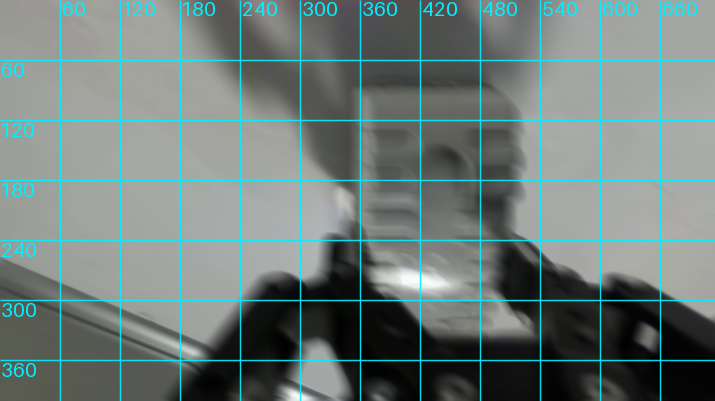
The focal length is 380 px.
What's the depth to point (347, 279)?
Around 12 cm.

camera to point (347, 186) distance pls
Around 19 cm.

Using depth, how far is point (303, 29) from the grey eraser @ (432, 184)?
Around 8 cm.

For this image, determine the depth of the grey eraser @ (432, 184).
Around 14 cm.

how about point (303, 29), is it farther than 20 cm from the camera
No.

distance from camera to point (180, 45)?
Around 15 cm.

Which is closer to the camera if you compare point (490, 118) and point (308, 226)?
Point (490, 118).

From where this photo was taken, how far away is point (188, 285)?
Around 23 cm.

